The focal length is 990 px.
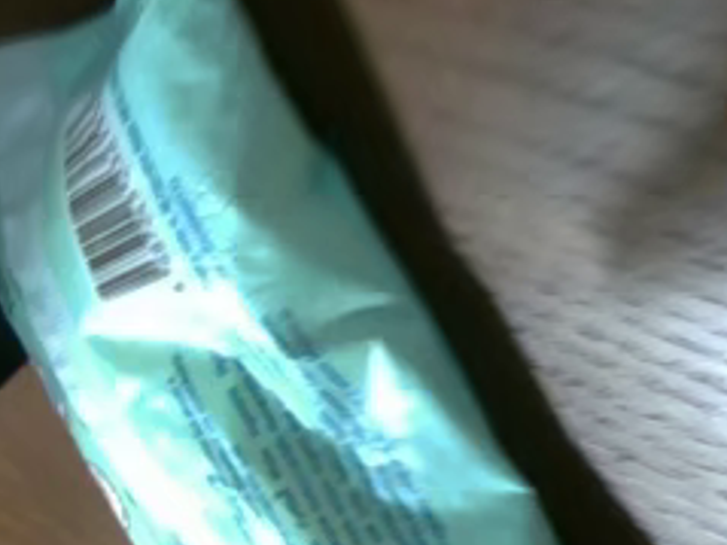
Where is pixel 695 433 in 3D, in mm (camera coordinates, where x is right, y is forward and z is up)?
(40, 115, -20)

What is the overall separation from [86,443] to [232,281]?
0.137 feet

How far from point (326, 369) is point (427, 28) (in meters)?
0.042

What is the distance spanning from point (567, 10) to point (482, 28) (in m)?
0.011

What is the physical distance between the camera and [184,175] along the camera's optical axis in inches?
4.69

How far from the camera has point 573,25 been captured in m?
0.105

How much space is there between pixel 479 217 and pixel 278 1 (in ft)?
0.121

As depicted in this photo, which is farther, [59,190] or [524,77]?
[59,190]

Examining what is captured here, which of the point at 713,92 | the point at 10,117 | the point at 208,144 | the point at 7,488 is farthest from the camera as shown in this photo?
the point at 7,488

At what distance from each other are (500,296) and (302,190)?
0.028m

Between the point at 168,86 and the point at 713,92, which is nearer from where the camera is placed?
the point at 713,92

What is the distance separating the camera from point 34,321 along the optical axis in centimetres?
14.1

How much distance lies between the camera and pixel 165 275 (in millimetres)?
123

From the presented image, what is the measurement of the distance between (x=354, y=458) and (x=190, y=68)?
0.050m

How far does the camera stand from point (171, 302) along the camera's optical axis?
12.4cm

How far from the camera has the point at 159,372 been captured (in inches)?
5.10

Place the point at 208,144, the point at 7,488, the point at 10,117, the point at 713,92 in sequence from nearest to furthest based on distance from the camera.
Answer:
the point at 713,92 < the point at 208,144 < the point at 10,117 < the point at 7,488

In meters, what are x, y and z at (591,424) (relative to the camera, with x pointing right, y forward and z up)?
(0.030, 0.125, -0.020)

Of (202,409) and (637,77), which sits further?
(202,409)

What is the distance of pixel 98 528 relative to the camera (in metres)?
0.222

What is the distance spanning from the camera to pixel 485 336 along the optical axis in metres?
0.130

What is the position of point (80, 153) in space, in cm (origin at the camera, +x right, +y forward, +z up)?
(-3.4, 12.8, 1.4)

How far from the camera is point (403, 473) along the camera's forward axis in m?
0.124
